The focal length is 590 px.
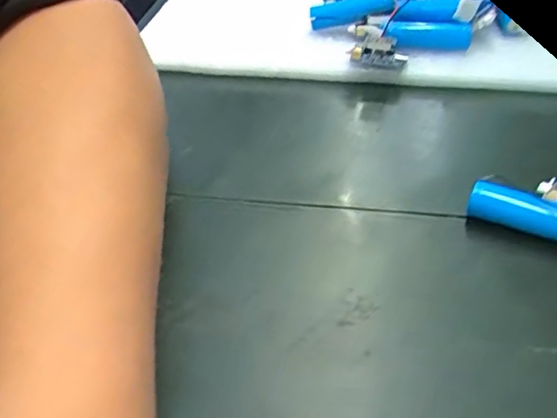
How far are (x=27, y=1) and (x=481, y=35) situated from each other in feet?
0.840

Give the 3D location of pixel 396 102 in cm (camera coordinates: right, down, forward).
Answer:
(6.5, -5.9, 32.5)

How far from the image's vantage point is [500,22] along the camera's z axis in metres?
0.352

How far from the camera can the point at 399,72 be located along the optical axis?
318mm

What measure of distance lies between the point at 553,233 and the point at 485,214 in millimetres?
25

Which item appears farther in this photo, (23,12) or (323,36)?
(323,36)

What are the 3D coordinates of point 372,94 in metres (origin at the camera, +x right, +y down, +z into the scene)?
(0.052, -0.063, 0.322)

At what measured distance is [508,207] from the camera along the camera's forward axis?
0.718 ft

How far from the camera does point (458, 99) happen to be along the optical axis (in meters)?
0.323

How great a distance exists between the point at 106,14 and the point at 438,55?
18.8cm

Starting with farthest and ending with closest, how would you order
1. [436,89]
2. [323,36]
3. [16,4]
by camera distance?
[323,36]
[436,89]
[16,4]

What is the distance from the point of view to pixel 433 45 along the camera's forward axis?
1.096 feet

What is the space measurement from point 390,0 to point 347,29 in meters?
0.030

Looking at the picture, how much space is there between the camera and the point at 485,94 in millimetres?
321

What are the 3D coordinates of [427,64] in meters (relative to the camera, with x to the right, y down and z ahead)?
(0.082, -0.080, 0.325)

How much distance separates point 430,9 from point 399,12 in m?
0.019

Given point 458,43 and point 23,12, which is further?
point 458,43

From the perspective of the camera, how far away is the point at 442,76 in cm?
32.0

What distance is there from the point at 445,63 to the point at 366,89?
0.155ft

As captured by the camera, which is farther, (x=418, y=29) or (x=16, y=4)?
(x=418, y=29)

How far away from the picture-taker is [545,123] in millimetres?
322

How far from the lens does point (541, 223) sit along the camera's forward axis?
21.9 centimetres

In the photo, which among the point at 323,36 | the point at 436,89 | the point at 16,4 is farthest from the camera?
the point at 323,36
